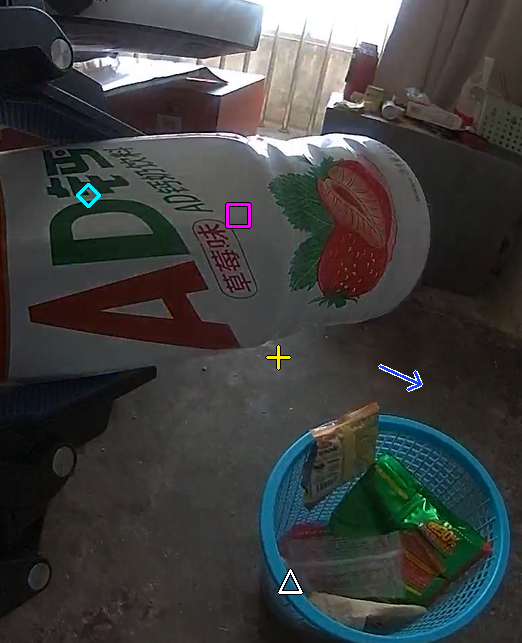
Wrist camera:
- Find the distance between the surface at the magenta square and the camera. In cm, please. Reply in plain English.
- Maybe 9.0 centimetres.
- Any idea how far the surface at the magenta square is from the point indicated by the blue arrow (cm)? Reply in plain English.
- Around 80.2 centimetres.
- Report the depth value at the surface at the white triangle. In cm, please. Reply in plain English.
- Estimated at 28.7 centimetres.
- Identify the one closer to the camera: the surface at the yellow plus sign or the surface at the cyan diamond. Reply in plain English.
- It looks like the surface at the cyan diamond is nearer.
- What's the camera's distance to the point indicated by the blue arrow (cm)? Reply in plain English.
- Looks like 80.5 centimetres.
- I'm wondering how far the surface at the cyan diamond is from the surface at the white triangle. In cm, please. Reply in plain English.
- Approximately 31.8 centimetres.
